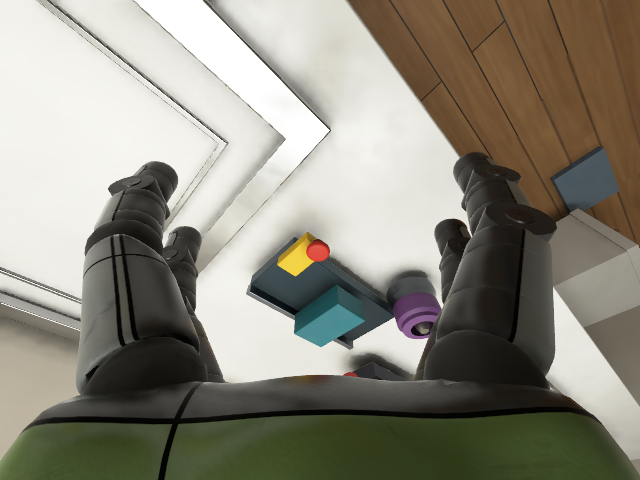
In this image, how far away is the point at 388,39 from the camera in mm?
964

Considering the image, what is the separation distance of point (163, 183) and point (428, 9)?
1221 mm

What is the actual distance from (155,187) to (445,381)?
4.43 inches

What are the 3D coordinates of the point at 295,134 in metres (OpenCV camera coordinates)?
(-0.025, -0.108, 0.264)

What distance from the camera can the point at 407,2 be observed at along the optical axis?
904 mm

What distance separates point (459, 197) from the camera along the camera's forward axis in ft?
1.097

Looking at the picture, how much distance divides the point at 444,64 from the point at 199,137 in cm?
112.5

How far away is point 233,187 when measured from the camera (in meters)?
0.319

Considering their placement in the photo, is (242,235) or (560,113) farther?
(560,113)

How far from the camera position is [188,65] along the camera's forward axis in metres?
0.243

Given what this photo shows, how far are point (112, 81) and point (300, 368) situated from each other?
586mm

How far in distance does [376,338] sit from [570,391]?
2.070 ft

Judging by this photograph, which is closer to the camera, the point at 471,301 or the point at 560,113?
the point at 471,301

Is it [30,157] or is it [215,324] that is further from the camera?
[215,324]

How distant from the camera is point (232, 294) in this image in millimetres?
435

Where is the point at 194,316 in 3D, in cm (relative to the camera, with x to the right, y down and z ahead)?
(-5.1, 3.1, 10.4)

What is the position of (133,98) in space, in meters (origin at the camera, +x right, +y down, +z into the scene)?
(-0.187, -0.142, 0.258)

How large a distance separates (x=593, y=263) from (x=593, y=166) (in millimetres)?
494

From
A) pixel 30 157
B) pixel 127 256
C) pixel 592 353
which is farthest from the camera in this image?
pixel 592 353

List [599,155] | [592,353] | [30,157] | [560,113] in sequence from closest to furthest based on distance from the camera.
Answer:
[30,157] < [592,353] < [560,113] < [599,155]

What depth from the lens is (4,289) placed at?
41.5cm

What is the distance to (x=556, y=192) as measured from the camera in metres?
1.369

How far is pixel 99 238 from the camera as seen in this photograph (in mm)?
71
